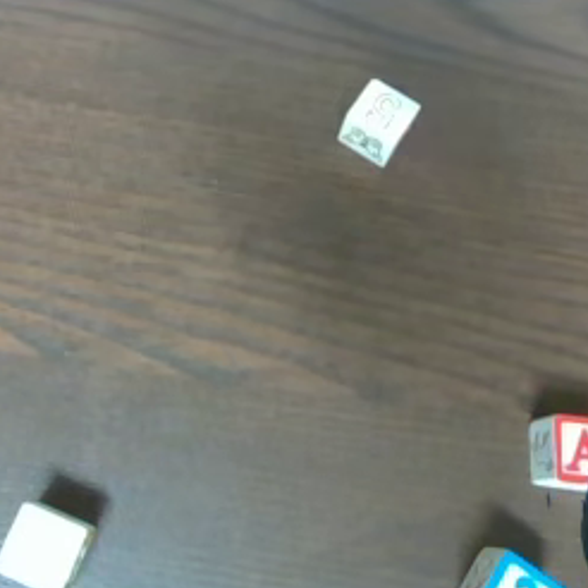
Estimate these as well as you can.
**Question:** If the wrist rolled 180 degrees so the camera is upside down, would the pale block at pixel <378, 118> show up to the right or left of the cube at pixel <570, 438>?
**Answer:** Right

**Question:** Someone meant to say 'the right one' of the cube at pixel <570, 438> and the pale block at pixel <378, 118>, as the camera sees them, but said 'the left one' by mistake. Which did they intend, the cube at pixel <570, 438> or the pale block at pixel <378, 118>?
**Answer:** The cube

